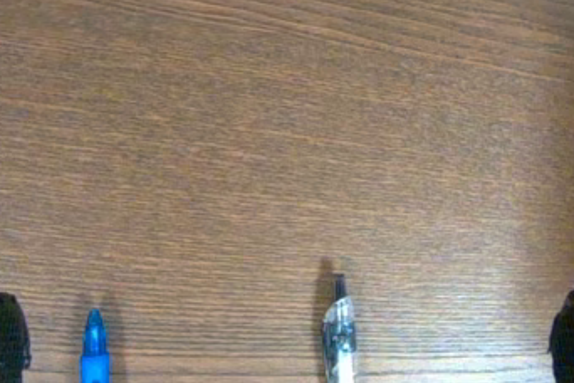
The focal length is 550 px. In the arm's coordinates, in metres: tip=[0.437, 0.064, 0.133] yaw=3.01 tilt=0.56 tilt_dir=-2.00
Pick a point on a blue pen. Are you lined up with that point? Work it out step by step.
Blue pen: at (93, 356)
Going straight down, the gripper lands at: (236, 230)
Gap right in the image ≈ -0.056 m
Gap up in the image ≈ -0.048 m
Image right, in the arm's axes = (cos(yaw), sin(yaw)) = (cos(3.01), sin(3.01)) = (-0.991, 0.131)
Image up, in the arm's axes = (-sin(yaw), cos(yaw)) = (-0.131, -0.991)
Move = gap right × image right + gap up × image up = -0.056 × (-0.991, 0.131) + (-0.048) × (-0.131, -0.991) = (0.062, 0.040) m
Goal = tip + move = (0.437, 0.064) + (0.062, 0.040) = (0.499, 0.104) m
Length of the move = √(0.062² + 0.040²) = 0.074 m
Lined up (within 0.02 m)? 0.074 ≥ 0.02, so no
